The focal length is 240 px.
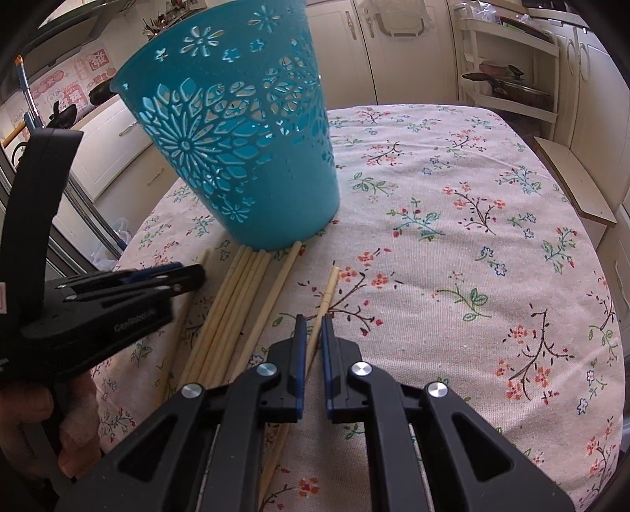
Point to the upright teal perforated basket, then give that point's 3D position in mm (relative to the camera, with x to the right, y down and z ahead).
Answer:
(252, 158), at (-33, -55, 116)

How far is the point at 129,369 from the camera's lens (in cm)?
14.0

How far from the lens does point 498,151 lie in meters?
0.18

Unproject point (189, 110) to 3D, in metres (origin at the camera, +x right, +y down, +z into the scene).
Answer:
(-0.059, -0.071, 0.085)

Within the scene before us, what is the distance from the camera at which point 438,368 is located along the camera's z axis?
97mm

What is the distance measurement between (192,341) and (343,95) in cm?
112.5

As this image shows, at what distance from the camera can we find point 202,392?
0.212 ft

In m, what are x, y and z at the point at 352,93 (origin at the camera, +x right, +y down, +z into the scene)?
(0.164, -0.756, 0.875)

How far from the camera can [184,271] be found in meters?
0.16

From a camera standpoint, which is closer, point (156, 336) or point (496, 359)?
point (496, 359)

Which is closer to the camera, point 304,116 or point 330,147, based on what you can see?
point 304,116

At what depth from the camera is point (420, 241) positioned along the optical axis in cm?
14.8

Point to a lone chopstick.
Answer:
[330, 290]

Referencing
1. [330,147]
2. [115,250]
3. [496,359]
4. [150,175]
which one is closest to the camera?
[496,359]

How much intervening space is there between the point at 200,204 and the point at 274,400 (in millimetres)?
252

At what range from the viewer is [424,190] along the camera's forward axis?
0.575 ft

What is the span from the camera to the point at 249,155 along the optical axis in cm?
11.4

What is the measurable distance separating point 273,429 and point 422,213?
0.17 meters

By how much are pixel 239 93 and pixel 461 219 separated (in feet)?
0.52
